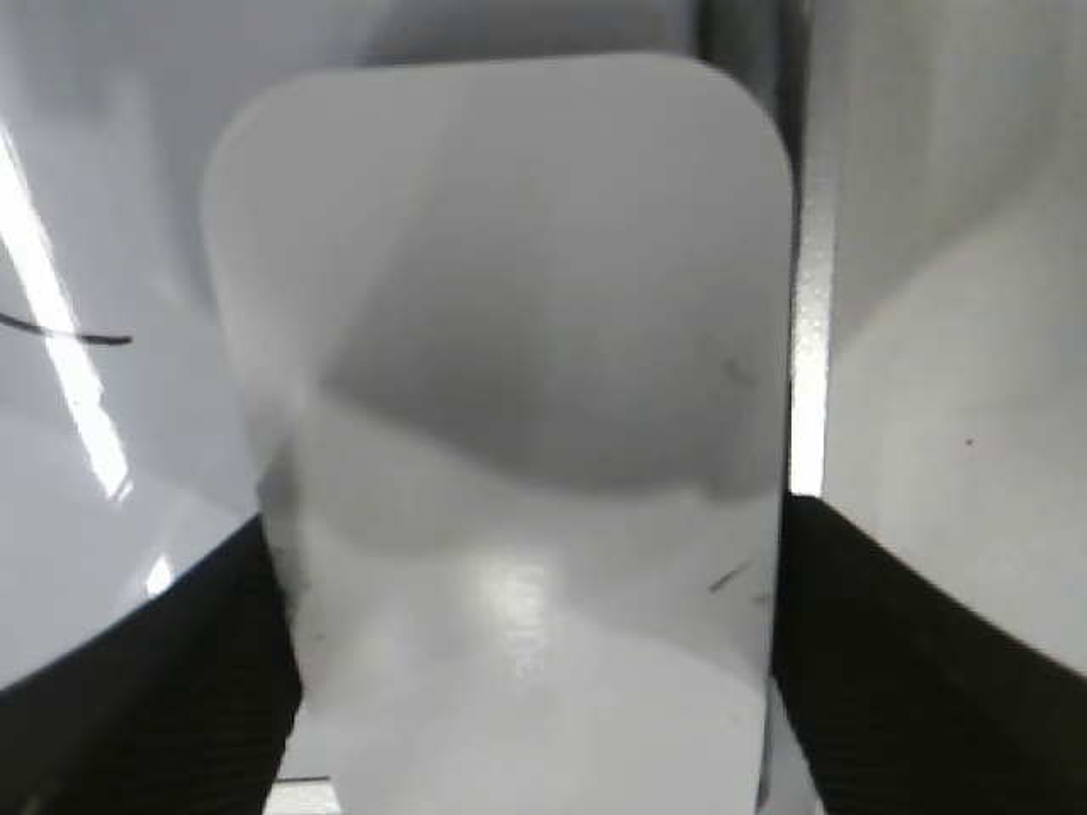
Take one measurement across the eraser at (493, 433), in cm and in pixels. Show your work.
Real size ≈ 6.0 cm
Opposite edges: (259, 433), (782, 433)
Size in pixels = 782 - 259 = 523 px
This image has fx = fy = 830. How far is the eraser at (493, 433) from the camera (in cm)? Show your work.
Distance = focal length · real size / size in pixels = 830 · 6.0 / 523 = 9.5 cm
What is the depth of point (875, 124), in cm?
11.6
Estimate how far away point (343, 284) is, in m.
0.090
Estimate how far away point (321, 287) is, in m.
0.090
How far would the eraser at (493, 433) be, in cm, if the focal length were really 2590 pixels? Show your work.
Distance = focal length · real size / size in pixels = 2590 · 6.0 / 523 = 29.7 cm
